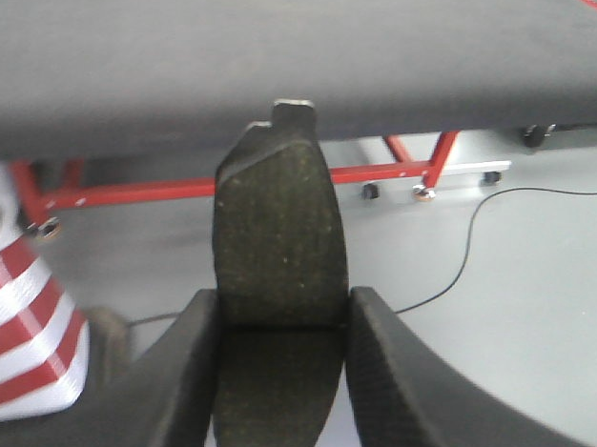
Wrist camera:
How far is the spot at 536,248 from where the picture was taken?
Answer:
62.8 in
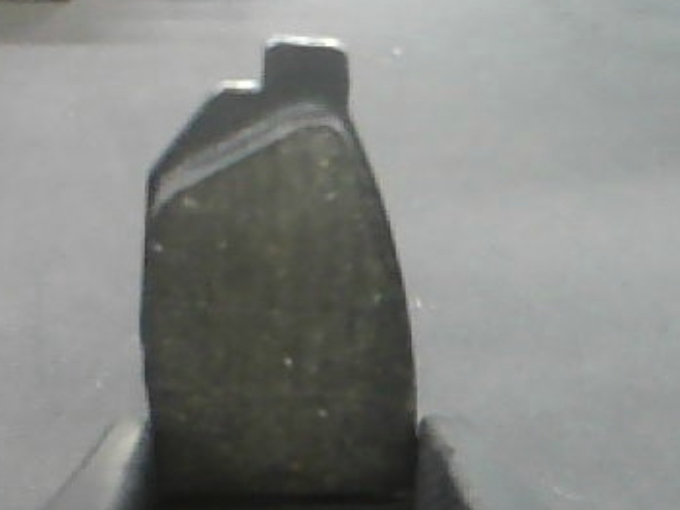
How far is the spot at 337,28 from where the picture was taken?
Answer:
38.0 in
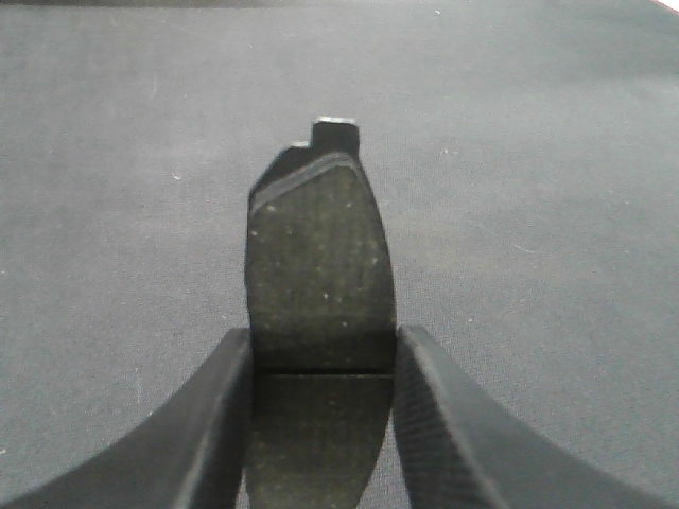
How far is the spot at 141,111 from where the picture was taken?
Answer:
22.5 in
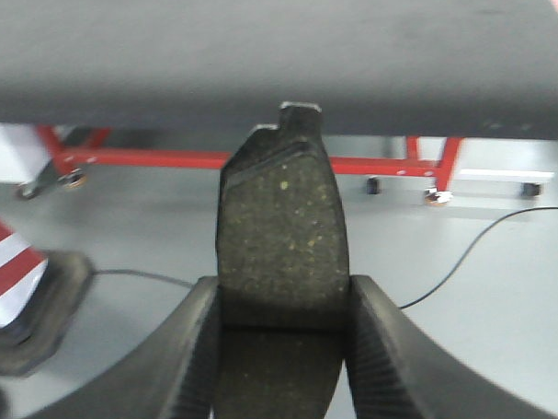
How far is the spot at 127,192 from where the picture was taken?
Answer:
64.9 in
